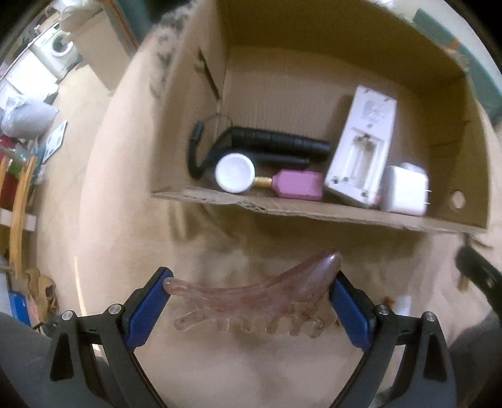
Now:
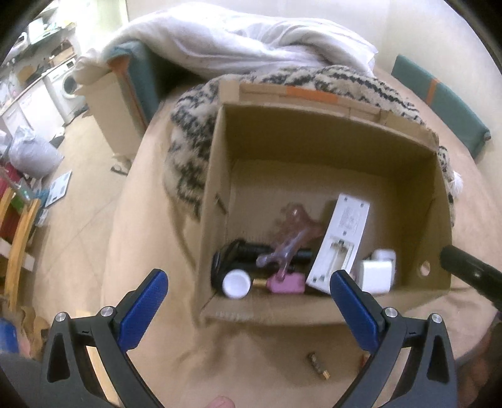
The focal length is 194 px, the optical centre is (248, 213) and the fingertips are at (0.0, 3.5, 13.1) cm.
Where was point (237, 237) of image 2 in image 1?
[233, 124]
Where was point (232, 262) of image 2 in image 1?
[225, 150]
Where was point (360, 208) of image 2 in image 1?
[384, 103]
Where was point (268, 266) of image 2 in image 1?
[273, 158]
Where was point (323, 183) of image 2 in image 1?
[337, 76]
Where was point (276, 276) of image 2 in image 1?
[285, 172]
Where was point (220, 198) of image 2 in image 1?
[208, 66]
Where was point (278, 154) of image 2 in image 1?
[285, 39]
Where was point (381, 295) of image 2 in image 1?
[416, 216]
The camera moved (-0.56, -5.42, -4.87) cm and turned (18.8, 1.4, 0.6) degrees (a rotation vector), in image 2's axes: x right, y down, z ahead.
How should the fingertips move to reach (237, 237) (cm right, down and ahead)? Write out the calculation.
Match in image 1: (233, 124)
Lens distortion: too large to triangulate
Depth by eye ≈ 23.8 cm
Right of the camera = (x - centre x) * depth / focal length = (237 - 248) * 23.8 / 194 = -1.3 cm
Down from the camera = (y - centre y) * depth / focal length = (237 - 213) * 23.8 / 194 = 2.9 cm
From the fingertips = (right, down, depth) - fingertips = (-1.3, 2.9, 23.8) - (0.0, 3.5, 13.1) = (-1.3, -0.6, 10.7) cm
Would the fingertips close on that exact spot? no
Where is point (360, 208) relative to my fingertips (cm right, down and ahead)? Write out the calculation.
Match in image 1: (384, 103)
Lens distortion: too large to triangulate
Depth by eye ≈ 21.6 cm
Right of the camera ≈ 14.0 cm
Down from the camera ≈ -0.6 cm
From the fingertips = (right, down, depth) - fingertips = (14.0, -0.6, 21.6) - (0.0, 3.5, 13.1) = (14.0, -4.1, 8.5) cm
Would the fingertips close on that exact spot? no
